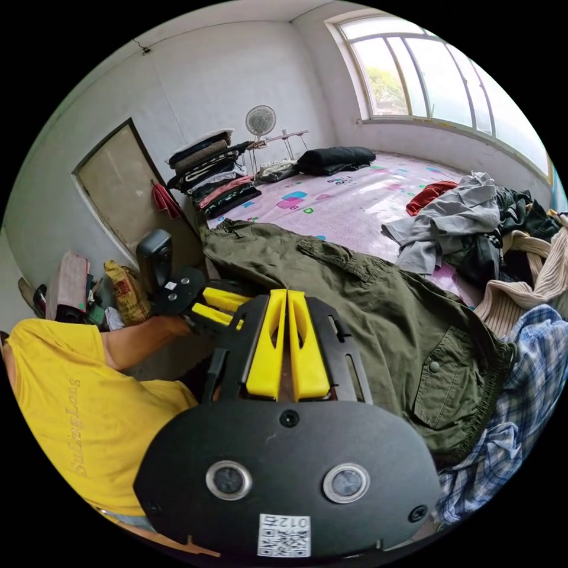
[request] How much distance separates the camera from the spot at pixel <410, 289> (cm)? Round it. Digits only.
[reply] 27
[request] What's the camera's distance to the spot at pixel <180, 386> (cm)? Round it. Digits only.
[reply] 41
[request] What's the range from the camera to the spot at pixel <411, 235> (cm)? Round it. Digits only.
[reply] 37
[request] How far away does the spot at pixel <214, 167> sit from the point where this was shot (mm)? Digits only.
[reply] 778
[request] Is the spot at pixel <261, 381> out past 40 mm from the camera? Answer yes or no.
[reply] Yes
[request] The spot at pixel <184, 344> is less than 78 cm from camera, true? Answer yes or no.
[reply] No
